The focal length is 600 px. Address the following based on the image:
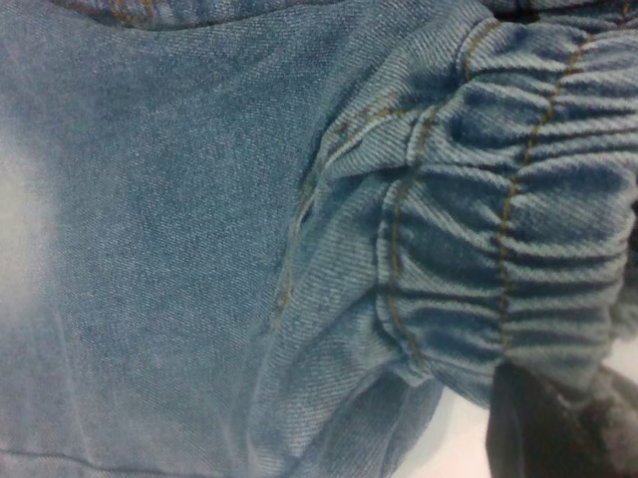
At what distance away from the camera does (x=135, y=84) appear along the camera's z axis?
219mm

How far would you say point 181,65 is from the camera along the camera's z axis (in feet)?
0.680
